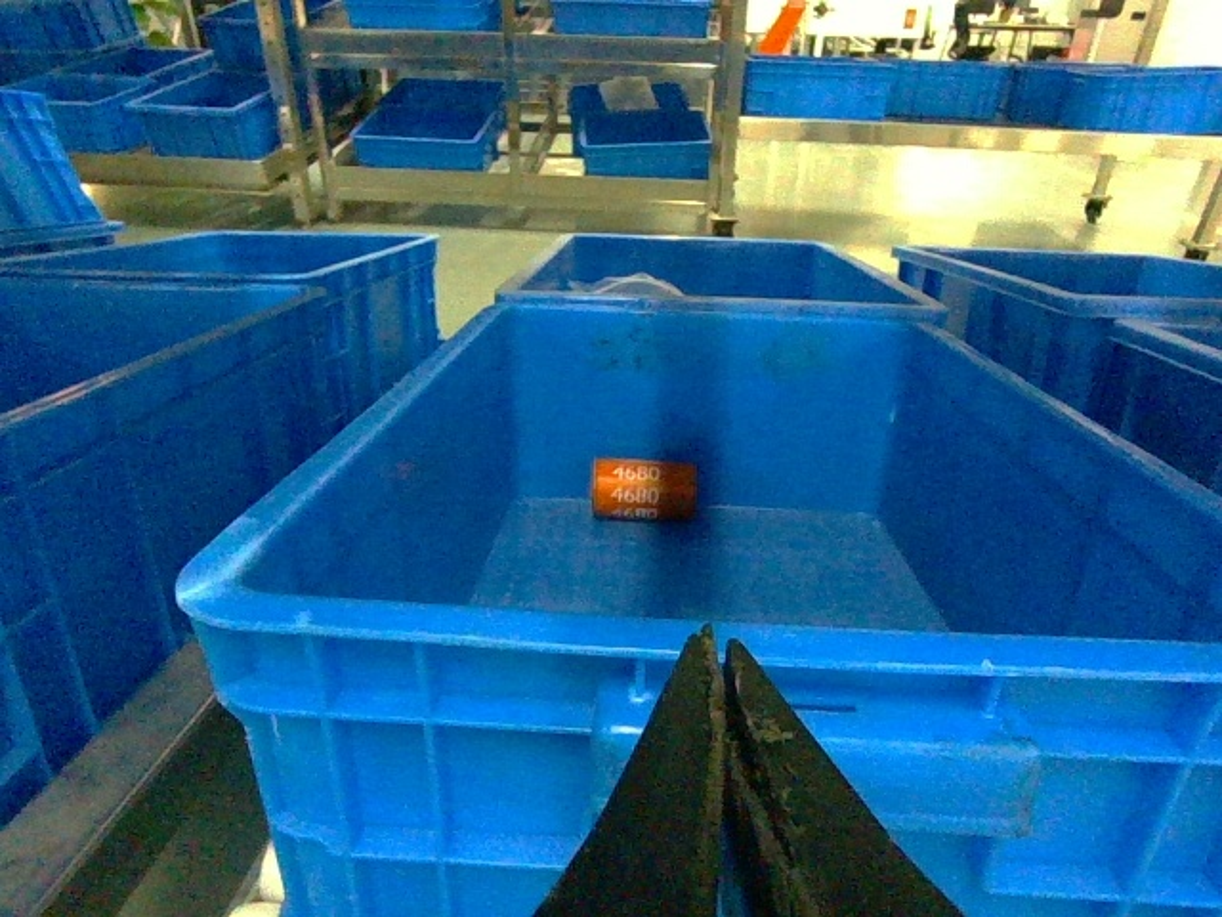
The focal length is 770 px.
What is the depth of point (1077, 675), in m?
0.17
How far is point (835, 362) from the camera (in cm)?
56.8
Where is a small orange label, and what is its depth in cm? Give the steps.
Location: (631, 488)
Edges: (592, 490), (695, 490)
Size in the image = 695 − 592 = 103 px
Actual size ≈ 7.7 cm
Distance = focal length × actual size / size in the image = 770 × 7.7 / 103 = 57.6 cm
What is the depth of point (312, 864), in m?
0.22
